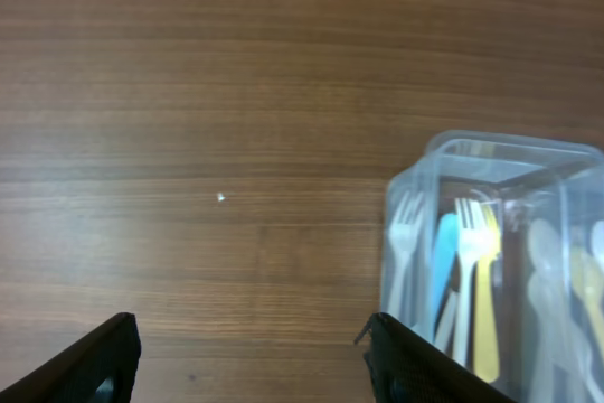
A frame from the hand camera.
Only counting the approach direction, the yellow plastic spoon @ [587, 275] is forward of the fingertip plane by 0.206 m.
Lining my fingers up with the white fork @ [473, 244] takes a sideways move of 0.205 m right.
The arm's lateral step to align the jaws with the yellow plastic spoon @ [587, 275] is 0.315 m right.
Only counting the approach direction, the white fork @ [473, 244] is forward of the fingertip plane by 0.219 m.
